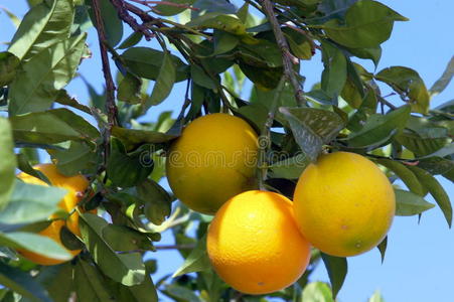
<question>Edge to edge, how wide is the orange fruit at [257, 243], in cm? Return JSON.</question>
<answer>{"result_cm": 7.5}</answer>
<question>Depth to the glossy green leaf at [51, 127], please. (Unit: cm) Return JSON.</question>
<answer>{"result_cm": 89.9}</answer>
